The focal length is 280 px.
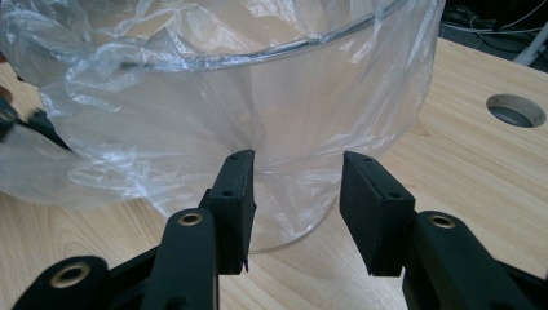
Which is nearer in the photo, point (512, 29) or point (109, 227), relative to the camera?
point (109, 227)

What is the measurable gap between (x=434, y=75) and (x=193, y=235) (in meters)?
0.342

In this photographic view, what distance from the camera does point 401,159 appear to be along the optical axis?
0.246 meters

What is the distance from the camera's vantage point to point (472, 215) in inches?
8.26

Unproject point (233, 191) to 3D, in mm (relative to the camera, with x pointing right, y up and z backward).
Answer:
(-11, -10, -75)

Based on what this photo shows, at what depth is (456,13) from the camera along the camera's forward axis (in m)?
1.678

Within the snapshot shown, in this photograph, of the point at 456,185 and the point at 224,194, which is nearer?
the point at 224,194

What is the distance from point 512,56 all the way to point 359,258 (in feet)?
5.713

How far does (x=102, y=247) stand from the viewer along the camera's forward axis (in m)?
0.210

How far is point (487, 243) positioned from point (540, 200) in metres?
0.063

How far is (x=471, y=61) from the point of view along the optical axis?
0.331 metres

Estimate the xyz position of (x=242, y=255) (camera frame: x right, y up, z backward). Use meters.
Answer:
(-0.008, -0.027, -0.077)

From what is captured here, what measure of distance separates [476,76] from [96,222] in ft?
1.331

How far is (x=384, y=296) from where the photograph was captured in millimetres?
179

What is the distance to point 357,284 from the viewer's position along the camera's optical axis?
0.603 ft

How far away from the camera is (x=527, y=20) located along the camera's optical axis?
4.680 feet

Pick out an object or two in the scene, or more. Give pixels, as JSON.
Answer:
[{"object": "thin transparent plastic bag", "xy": [160, 129]}]

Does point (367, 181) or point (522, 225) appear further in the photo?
point (522, 225)
